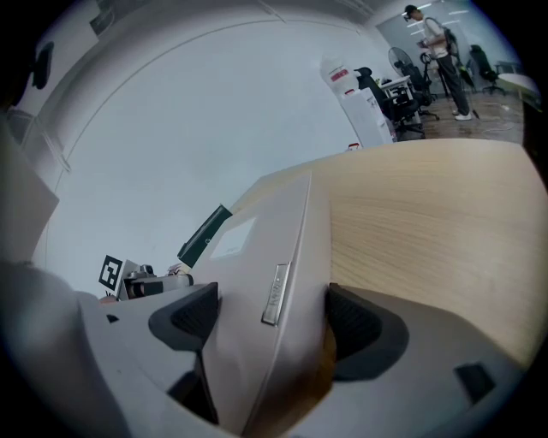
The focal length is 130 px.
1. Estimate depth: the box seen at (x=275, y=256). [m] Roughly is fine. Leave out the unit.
0.08
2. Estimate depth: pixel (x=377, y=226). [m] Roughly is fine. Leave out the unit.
0.11
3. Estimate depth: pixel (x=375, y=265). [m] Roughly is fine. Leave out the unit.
0.09
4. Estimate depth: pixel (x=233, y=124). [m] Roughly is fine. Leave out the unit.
0.72
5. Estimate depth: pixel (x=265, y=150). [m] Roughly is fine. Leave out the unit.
0.85
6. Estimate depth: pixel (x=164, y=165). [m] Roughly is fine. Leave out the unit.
0.62
